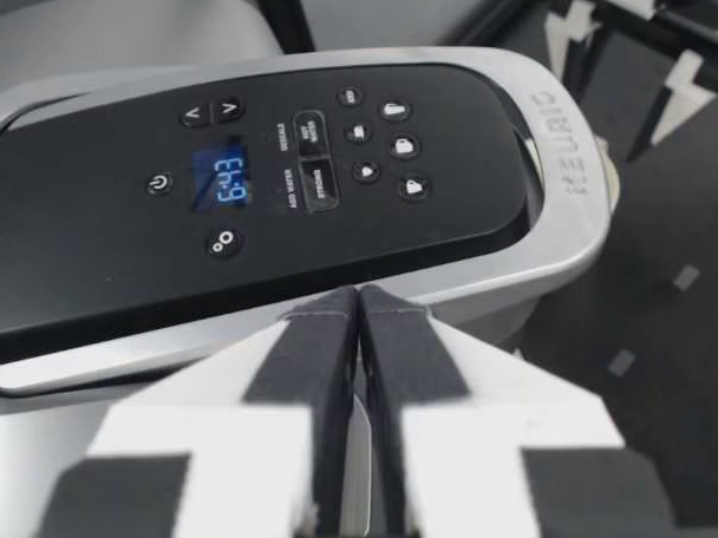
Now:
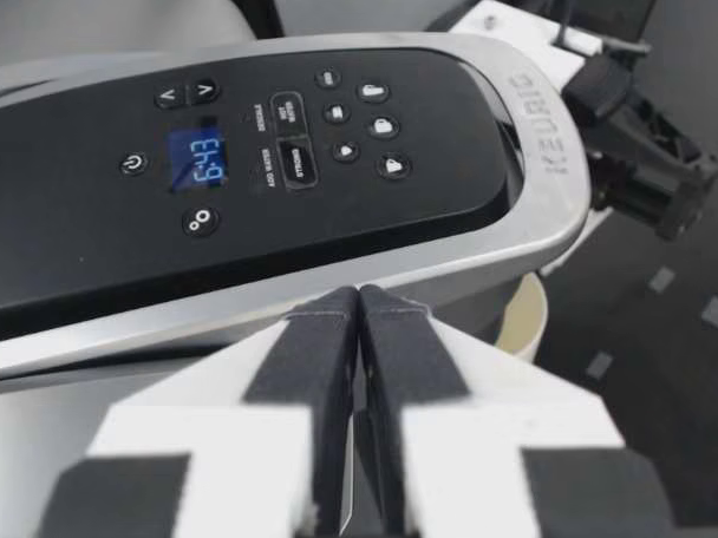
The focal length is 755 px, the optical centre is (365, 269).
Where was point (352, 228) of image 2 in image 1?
[372, 250]
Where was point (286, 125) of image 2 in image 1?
[308, 145]
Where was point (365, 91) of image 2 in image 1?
[387, 110]
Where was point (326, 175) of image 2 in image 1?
[347, 196]
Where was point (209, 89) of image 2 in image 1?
[233, 107]
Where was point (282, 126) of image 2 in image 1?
[305, 146]
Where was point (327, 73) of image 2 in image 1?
[349, 91]
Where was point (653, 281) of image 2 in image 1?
[678, 279]
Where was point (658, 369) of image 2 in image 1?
[681, 369]
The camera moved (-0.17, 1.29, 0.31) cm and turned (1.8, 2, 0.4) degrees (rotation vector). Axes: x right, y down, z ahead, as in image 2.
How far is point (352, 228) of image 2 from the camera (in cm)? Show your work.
Same point in image 1: (372, 250)
Lens distortion: small
With the camera's turn undone = (372, 250) rotated by (-1.8, -2, -0.4) degrees = (346, 274)
Shift in y = 274 − 228 = 46 px
Pixels from centre = 274 − 269 = 5 px
Depth = (focal length × move down − pixels from centre × move ahead) ÷ shift = (755 × 1.29 − 5 × 0.31) ÷ 46 = (973.95 − 1.55) ÷ 46 = 972.4 ÷ 46 = 21.1 cm
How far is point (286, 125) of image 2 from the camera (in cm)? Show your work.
Same point in image 1: (308, 145)
Lens distortion: small
With the camera's turn undone = (308, 145) rotated by (-1.8, -2, -0.4) degrees = (281, 169)
Shift in y = 169 − 125 = 44 px
Pixels from centre = 169 − 269 = -100 px
Depth = (focal length × move down − pixels from centre × move ahead) ÷ shift = (755 × 1.29 − (-100) × 0.31) ÷ 44 = (973.95 − (-31)) ÷ 44 = 1004.95 ÷ 44 = 22.8 cm
